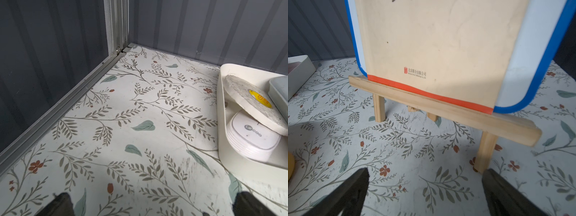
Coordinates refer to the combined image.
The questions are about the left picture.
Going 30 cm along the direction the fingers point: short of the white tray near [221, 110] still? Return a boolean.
False
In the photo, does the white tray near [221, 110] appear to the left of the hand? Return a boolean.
False
